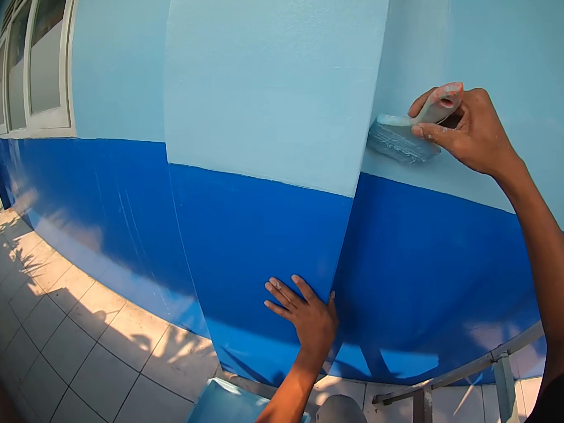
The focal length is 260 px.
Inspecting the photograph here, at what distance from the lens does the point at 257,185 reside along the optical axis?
38.3 cm

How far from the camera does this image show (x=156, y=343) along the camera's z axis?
35.60 inches

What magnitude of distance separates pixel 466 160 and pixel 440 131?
0.043 metres

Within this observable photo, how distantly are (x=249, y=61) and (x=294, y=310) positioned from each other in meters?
0.443

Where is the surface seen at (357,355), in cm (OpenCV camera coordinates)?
(24.1, 48.7, 73.3)

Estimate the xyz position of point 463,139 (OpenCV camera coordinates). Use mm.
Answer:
(178, -75, 200)

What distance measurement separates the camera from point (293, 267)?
0.442 m

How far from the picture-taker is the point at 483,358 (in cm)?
41.1

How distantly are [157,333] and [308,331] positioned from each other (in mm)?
846

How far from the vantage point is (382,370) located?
2.492 ft

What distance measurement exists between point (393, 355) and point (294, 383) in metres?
0.531

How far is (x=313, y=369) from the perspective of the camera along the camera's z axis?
1.316ft

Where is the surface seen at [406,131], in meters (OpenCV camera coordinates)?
(0.157, -0.104, 0.288)

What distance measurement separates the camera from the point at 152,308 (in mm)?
1011

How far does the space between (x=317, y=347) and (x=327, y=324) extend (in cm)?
5.0

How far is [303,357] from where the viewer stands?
1.404 ft

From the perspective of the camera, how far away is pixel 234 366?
0.804m

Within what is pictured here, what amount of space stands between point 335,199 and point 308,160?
0.225 ft
